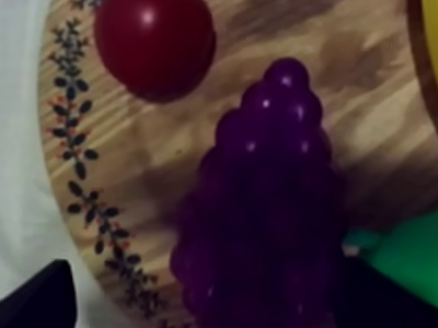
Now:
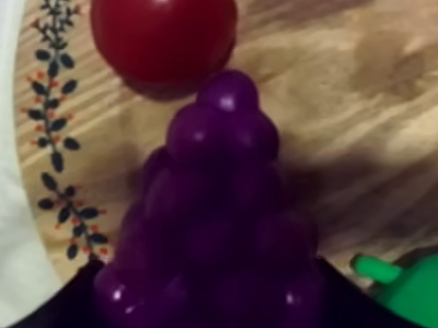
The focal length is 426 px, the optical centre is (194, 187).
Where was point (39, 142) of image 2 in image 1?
[64, 156]
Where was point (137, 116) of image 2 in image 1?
[145, 126]
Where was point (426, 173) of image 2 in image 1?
[394, 150]
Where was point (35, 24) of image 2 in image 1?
[52, 56]
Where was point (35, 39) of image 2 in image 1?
[53, 69]
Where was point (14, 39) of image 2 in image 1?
[35, 70]
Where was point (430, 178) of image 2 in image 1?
[399, 155]
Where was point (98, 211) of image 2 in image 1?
[118, 210]
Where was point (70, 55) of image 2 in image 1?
[84, 80]
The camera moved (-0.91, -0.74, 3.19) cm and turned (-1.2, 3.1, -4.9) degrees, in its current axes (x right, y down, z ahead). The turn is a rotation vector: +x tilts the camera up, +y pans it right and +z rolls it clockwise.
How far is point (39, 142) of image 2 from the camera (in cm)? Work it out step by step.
In image 1: (64, 156)
Lens distortion: too large to triangulate
Estimated depth ≈ 17.9 cm
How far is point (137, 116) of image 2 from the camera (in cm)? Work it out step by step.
In image 1: (145, 126)
Lens distortion: small
Without the rotation = (145, 126) rotated by (1.2, -3.1, 4.9) degrees = (127, 111)
Shift in x = 127 − 137 = -10 px
Pixels from centre = 127 − 194 = -67 px
Depth = (focal length × move right − pixels from centre × move ahead) / shift = (426 × (-0.91) − (-67) × 3.19) / (-10) = (-387.66 − (-213.73)) / (-10) = -173.93 / (-10) = 17.4 cm
